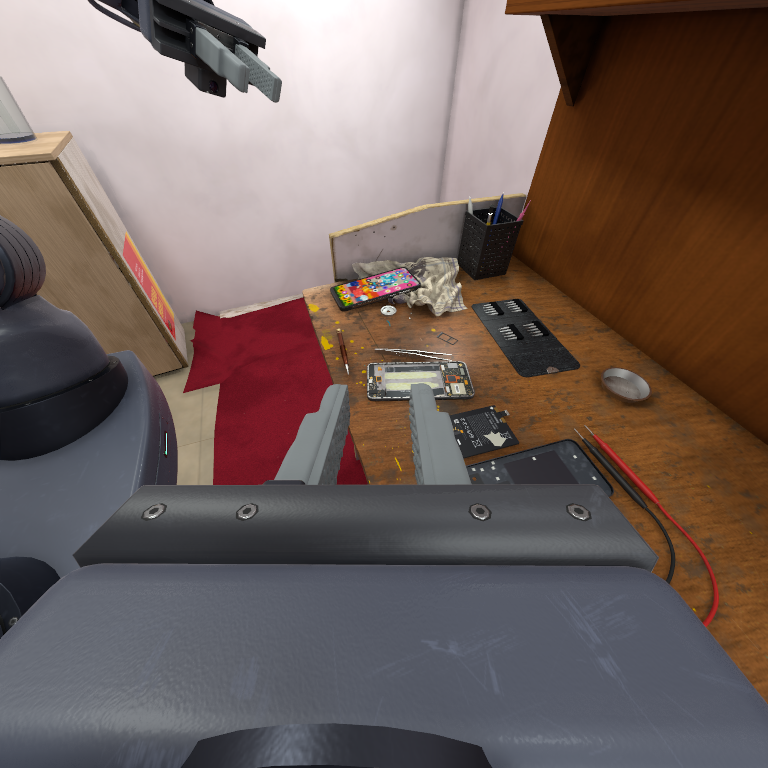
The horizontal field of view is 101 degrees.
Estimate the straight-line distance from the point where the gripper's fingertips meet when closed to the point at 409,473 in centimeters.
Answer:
23.2

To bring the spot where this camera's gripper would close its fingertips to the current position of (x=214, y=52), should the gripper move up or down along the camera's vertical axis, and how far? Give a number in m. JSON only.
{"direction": "up", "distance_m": 0.332}

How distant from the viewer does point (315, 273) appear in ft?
6.318

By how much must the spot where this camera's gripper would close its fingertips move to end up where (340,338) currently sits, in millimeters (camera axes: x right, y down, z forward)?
(-70, -84, 361)

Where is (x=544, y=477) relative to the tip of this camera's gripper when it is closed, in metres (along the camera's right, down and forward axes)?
(0.190, 0.101, 0.205)

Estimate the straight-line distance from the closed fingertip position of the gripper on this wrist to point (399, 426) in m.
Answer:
0.259

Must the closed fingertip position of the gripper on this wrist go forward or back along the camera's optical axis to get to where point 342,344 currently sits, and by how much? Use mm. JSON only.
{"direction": "forward", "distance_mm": 351}

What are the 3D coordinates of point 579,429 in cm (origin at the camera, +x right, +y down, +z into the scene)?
(25.8, 6.0, 41.6)

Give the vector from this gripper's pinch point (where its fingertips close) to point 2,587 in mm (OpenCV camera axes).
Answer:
(-282, 143, 71)

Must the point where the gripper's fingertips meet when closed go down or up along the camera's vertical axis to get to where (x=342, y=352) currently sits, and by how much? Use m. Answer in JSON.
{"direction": "up", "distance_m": 0.059}

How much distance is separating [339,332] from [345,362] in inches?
2.92

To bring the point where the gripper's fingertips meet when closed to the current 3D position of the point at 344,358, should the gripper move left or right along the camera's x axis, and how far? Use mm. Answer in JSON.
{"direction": "left", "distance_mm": 59}

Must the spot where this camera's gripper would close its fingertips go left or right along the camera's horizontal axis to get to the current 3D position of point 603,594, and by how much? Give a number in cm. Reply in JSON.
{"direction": "right", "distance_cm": 3.8}

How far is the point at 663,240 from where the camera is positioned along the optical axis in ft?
1.493

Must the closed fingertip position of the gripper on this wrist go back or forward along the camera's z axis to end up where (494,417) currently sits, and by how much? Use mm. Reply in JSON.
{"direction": "forward", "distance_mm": 260}

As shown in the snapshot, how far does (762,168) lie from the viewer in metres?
0.350

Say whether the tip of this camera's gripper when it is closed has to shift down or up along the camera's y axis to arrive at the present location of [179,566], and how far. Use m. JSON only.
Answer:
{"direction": "down", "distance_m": 0.025}

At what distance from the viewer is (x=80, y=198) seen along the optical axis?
1005 millimetres
